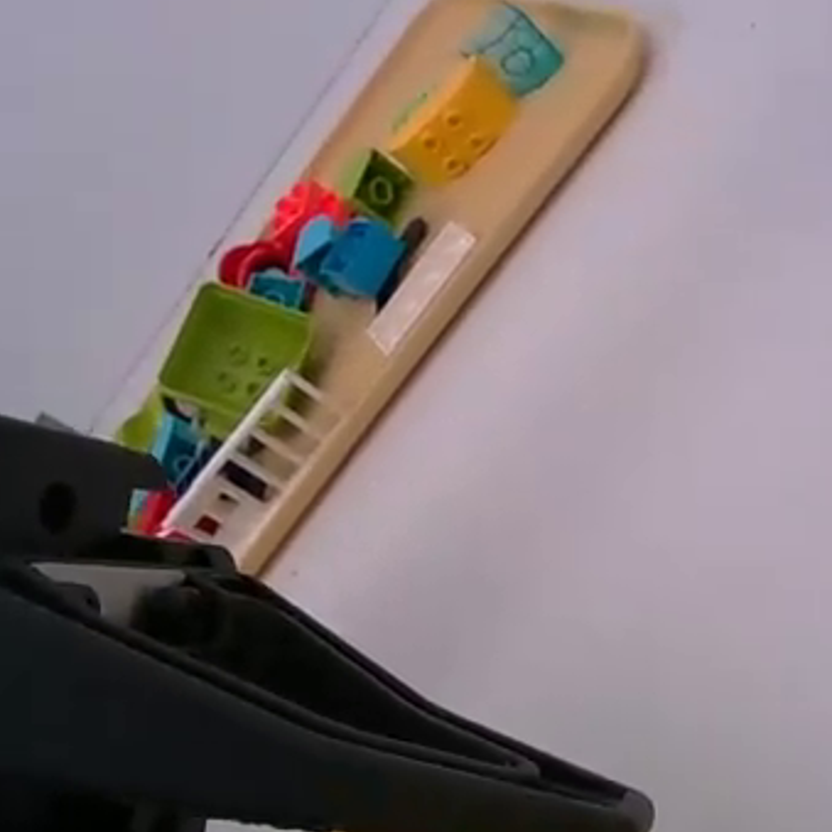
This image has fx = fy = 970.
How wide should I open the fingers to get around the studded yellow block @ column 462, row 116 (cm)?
About 3.7 cm across.
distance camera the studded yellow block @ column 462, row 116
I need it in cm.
Its depth is about 46.2 cm.
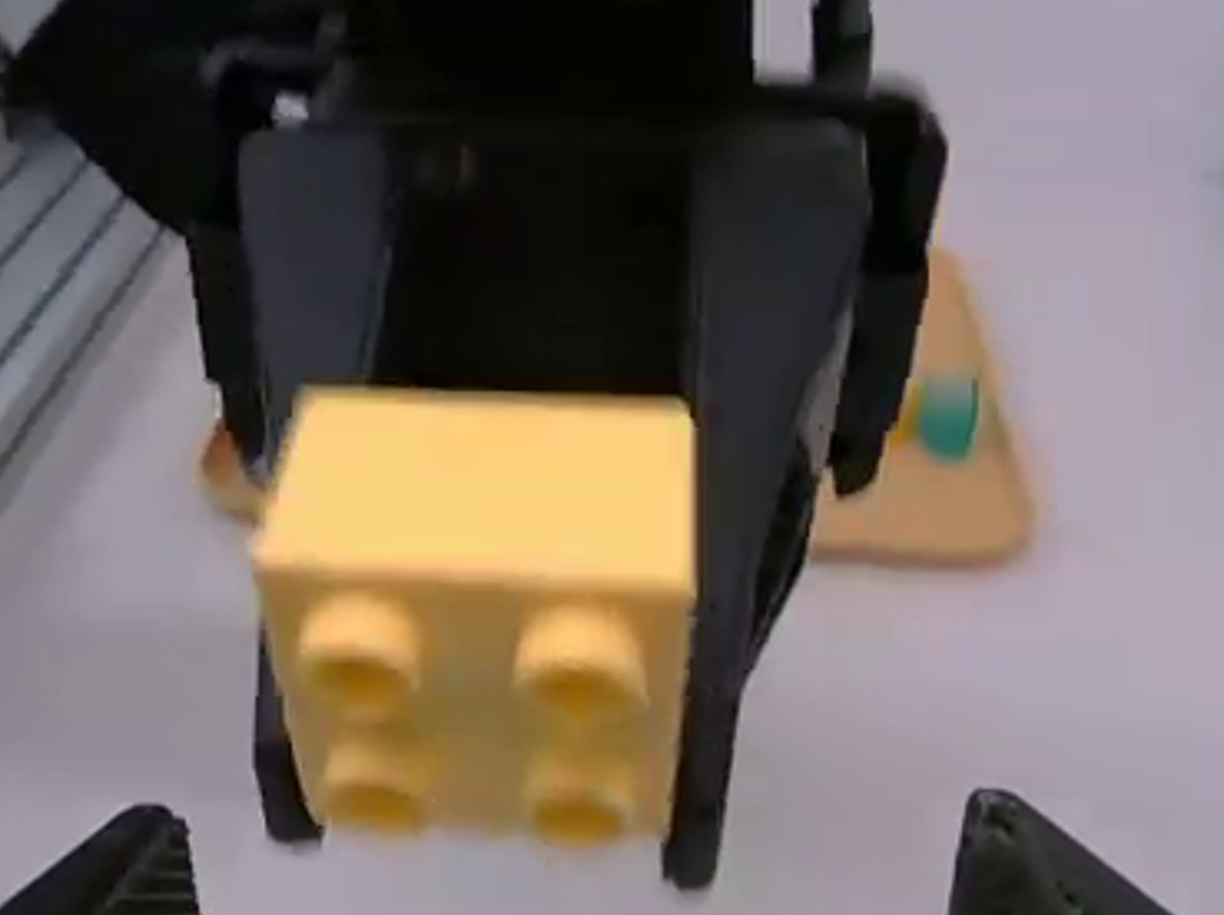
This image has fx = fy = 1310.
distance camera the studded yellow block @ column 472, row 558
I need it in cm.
Its depth is about 9.2 cm.
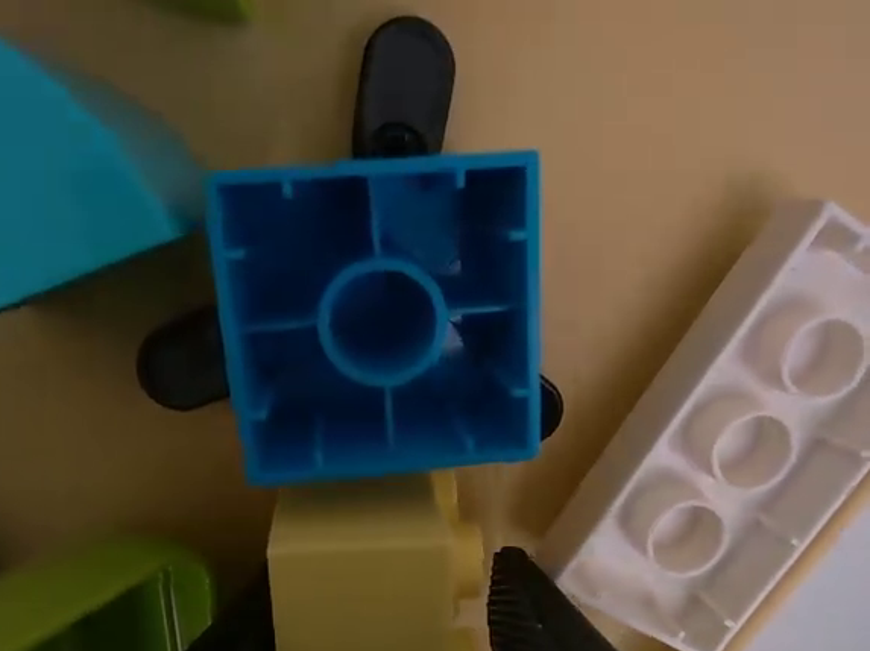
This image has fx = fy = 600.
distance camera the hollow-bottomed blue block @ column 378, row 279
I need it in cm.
Its depth is about 6.5 cm.
